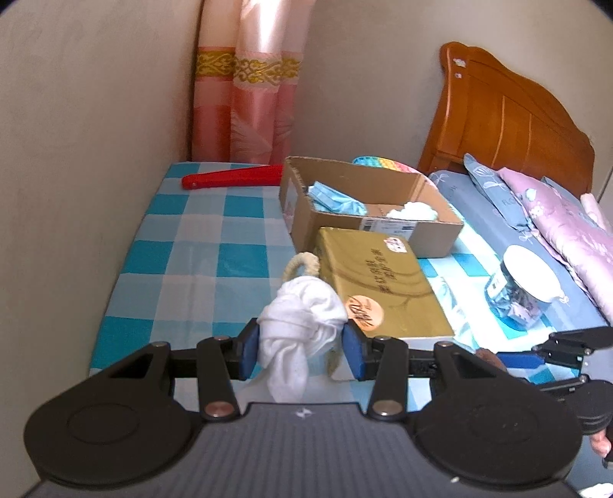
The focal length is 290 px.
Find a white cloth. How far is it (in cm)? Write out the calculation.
Pixel: (301, 324)
Opposite edges: (258, 318), (319, 353)
Apparent size = √((319 − 258)² + (353 − 318)²) = 70 px
Physical size ≈ 3.4 cm
Depth = focal length × physical size ÷ apparent size = 290 × 3.4 ÷ 70 = 14.1 cm
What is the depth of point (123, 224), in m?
0.271
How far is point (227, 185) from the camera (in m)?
0.428
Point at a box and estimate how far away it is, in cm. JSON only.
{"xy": [382, 189], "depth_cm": 43.5}
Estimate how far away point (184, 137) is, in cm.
54.2
